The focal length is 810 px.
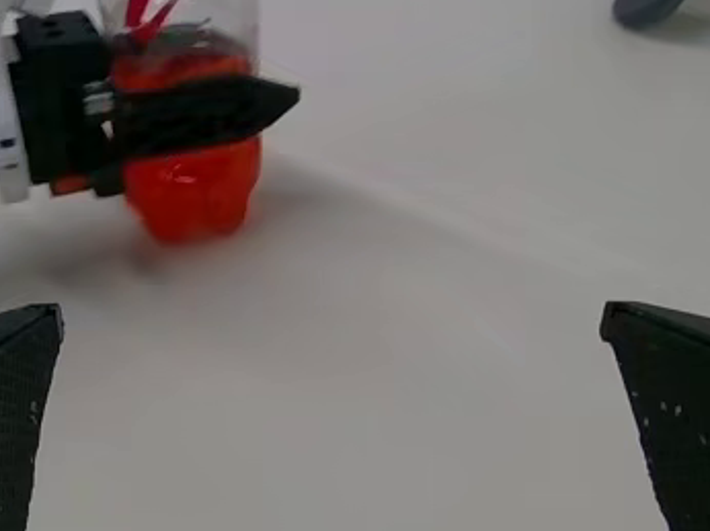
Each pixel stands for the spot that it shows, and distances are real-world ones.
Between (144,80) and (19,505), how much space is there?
0.229 meters

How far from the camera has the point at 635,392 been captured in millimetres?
101

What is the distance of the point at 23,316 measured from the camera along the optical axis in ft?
0.287

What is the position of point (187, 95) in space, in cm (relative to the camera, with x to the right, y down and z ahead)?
(-6.2, -6.3, 29.4)

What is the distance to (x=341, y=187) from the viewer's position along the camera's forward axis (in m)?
0.378

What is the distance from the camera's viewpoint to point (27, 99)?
0.886ft

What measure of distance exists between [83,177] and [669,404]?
0.254m

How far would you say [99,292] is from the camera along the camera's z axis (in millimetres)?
310

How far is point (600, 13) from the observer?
0.557 metres

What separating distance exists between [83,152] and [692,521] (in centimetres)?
25.3

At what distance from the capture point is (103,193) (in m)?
0.313

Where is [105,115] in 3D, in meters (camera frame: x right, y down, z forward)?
(-0.091, -0.055, 0.287)

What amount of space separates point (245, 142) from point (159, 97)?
0.044 m

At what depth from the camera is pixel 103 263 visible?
1.066 ft

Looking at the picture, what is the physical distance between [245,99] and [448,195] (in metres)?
0.112

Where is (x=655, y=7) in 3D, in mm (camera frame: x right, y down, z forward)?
(181, -157, 510)

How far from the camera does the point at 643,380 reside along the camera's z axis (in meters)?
0.098
